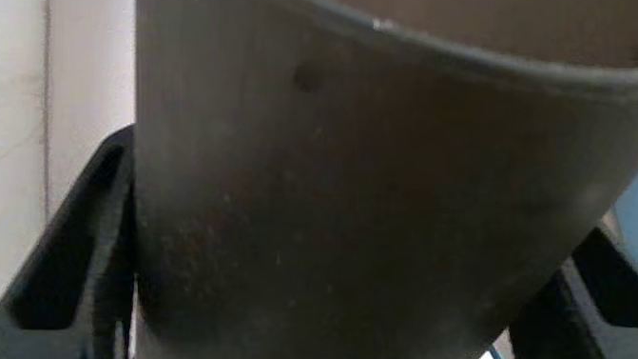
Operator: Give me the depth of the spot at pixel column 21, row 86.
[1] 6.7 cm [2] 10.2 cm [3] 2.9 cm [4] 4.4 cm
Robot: 2
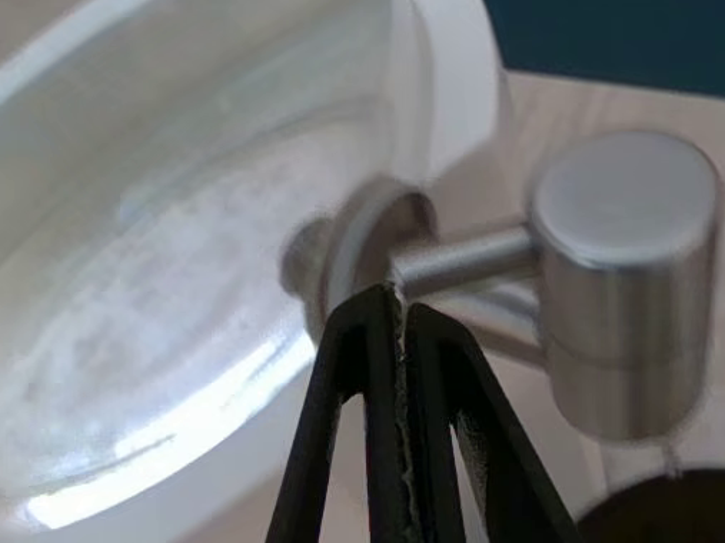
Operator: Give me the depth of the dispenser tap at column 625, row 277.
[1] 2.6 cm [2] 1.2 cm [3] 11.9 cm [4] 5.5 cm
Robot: 3
